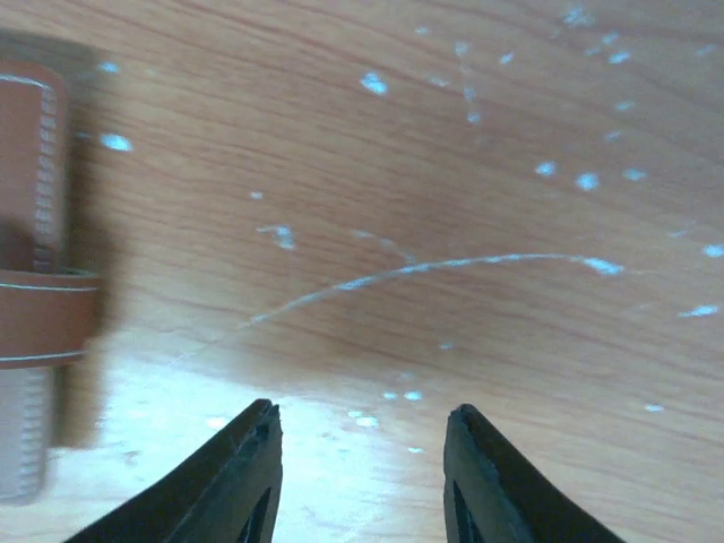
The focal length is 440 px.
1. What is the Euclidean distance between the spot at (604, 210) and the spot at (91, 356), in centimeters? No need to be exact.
About 15 centimetres apart.
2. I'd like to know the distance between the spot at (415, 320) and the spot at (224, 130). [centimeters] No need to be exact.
7 centimetres or so.
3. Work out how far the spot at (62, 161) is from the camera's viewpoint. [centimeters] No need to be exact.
The spot at (62, 161) sits about 11 centimetres away.
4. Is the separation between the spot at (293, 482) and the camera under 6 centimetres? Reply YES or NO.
NO
